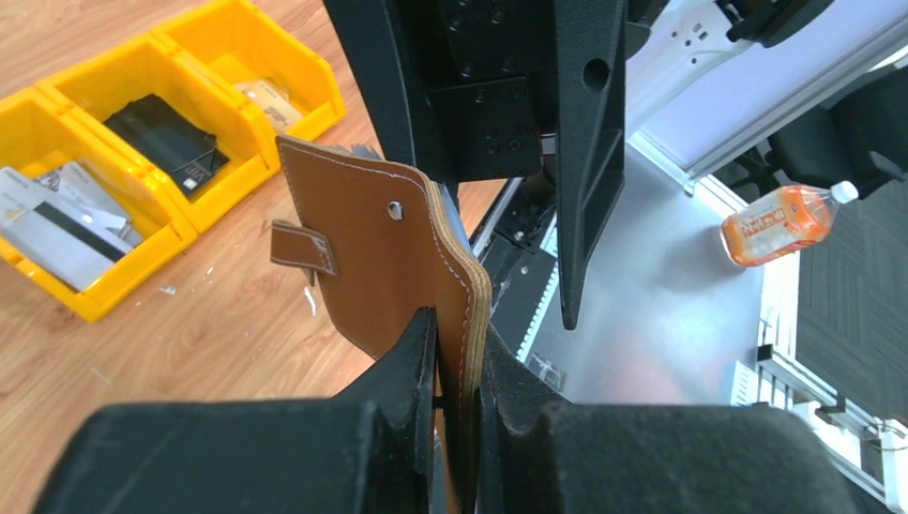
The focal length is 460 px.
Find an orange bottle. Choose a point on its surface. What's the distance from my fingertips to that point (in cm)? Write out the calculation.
Where the fingertips would meet: pixel (460, 319), depth: about 14.9 cm
Orange bottle: pixel (783, 224), depth: about 74.4 cm
Forward = object depth - fingertip depth = 74.4 - 14.9 = 59.5 cm
Right of the fingertips: about 52.3 cm
Down from the fingertips: about -7.9 cm
Total distance = sqrt(forward^2 + right^2 + down^2) = sqrt(59.5^2 + 52.3^2 + (-7.9)^2) = 79.6 cm
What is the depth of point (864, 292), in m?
2.645
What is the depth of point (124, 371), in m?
0.417
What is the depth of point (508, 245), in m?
0.649
